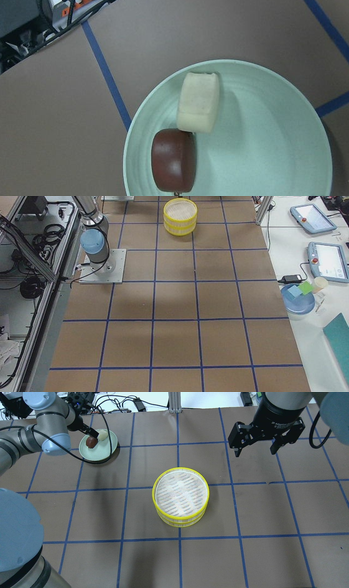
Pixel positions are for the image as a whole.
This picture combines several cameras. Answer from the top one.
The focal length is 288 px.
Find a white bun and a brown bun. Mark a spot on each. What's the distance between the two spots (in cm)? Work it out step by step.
White bun: pixel (199, 101), depth ≈ 26.7 cm
Brown bun: pixel (173, 160), depth ≈ 26.6 cm
Offset in the image plane ≈ 5.9 cm
Depth offset = 26.7 - 26.6 = 0.1 cm
Distance = √(offset in the image plane² + depth offset²) = √(5.9² + 0.1²) = 5.9 cm
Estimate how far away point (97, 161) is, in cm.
32.9
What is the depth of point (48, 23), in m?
0.404
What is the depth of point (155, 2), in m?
0.350
